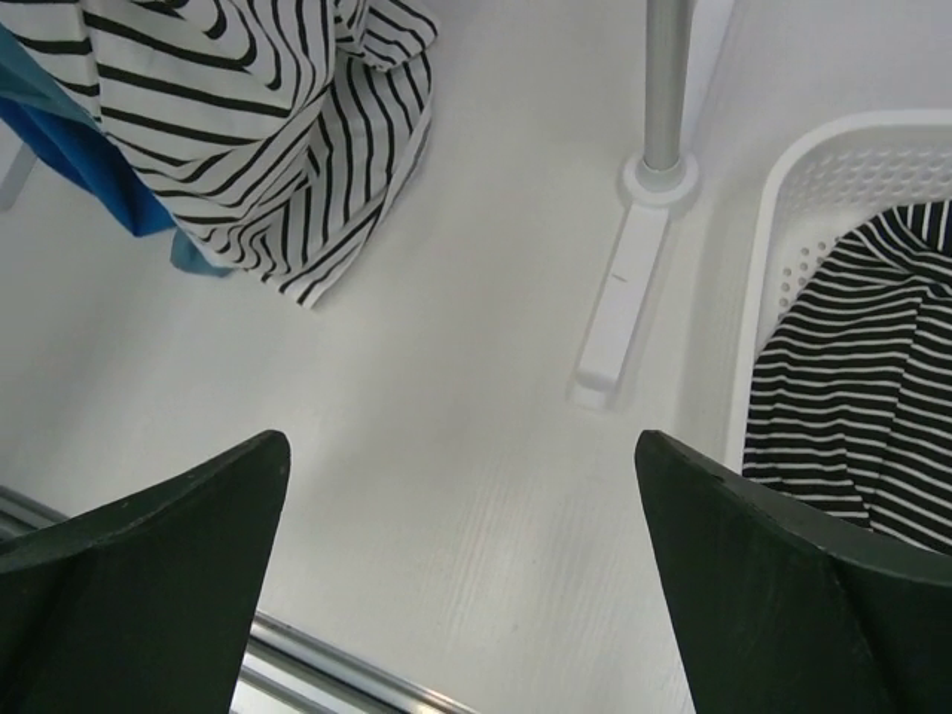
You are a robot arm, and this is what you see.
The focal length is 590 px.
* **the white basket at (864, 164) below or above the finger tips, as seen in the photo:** above
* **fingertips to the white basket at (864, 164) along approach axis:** 26 cm
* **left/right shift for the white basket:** 26 cm to the right
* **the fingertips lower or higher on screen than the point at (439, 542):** higher
